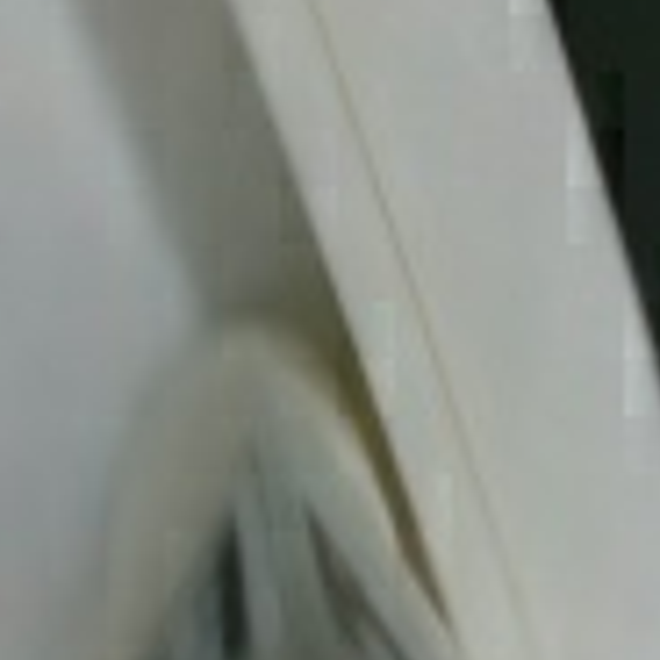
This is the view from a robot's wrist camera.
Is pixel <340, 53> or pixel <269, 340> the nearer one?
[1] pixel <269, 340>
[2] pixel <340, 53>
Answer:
2
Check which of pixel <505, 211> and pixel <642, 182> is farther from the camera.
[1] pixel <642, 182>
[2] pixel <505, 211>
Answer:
1
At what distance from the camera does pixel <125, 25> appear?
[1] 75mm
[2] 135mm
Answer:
2
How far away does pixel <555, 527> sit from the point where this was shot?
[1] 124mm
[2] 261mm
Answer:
1
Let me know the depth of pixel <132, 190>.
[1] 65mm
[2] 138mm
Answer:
2
